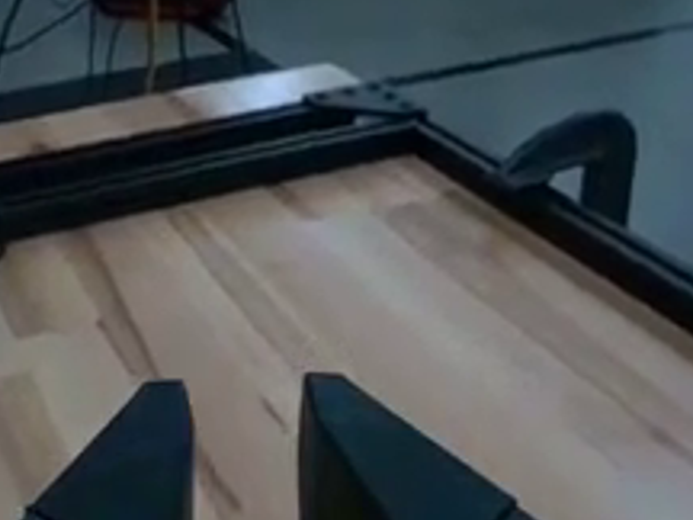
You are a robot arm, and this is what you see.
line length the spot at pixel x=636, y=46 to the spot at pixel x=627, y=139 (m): 3.0
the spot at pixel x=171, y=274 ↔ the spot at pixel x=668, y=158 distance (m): 2.4
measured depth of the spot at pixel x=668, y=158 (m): 2.8
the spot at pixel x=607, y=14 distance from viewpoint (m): 3.7
